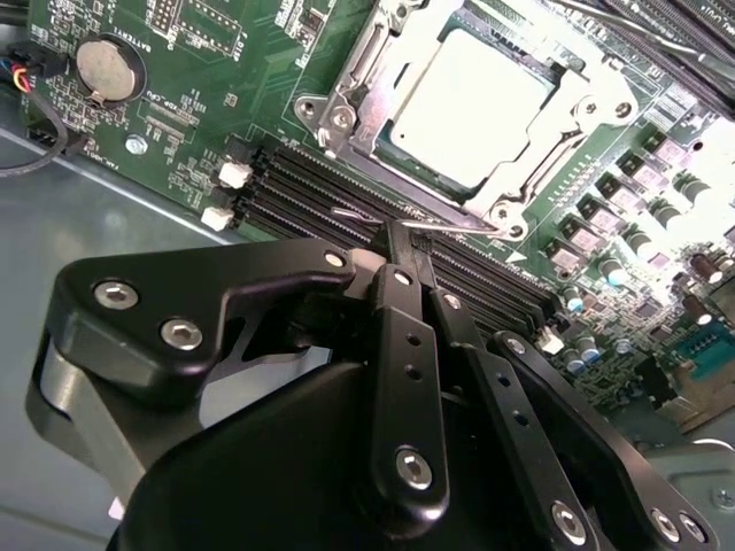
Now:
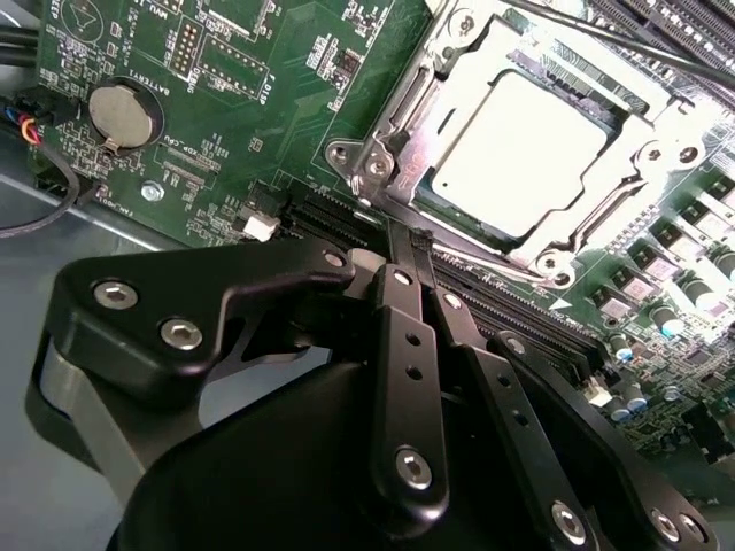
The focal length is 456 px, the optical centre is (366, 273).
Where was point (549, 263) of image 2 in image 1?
[502, 214]
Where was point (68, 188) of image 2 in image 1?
[57, 139]
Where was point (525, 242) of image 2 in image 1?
[478, 193]
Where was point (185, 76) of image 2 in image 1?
[165, 33]
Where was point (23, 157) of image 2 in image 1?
[16, 111]
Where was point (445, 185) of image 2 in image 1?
[402, 136]
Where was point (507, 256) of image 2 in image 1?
[463, 208]
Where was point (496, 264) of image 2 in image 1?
[454, 216]
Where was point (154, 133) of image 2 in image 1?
[137, 87]
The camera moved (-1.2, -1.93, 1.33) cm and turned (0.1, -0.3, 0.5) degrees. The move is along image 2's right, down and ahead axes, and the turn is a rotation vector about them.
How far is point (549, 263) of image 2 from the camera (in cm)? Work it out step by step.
In image 1: (502, 214)
Lens distortion: small
With the camera's turn undone = (502, 214) rotated by (-0.1, 0.3, -0.5) degrees = (504, 214)
Disparity in y = 214 - 263 = -49 px
Pixels from centre = 214 - 273 = -59 px
Depth = (focal length * move down - pixels from centre * move ahead) / disparity = (456 * (-1.93) - (-59) * 1.33) / (-49) = (-880.08 - (-78.47)) / (-49) = -801.61 / (-49) = 16.4 cm
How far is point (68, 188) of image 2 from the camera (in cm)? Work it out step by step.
In image 1: (57, 139)
Lens distortion: small
With the camera's turn undone = (57, 139) rotated by (-0.1, 0.3, -0.5) degrees = (59, 143)
Disparity in y = 143 - 188 = -45 px
Pixels from centre = 143 - 273 = -130 px
Depth = (focal length * move down - pixels from centre * move ahead) / disparity = (456 * (-1.93) - (-130) * 1.33) / (-45) = (-880.08 - (-172.9)) / (-45) = -707.18 / (-45) = 15.7 cm
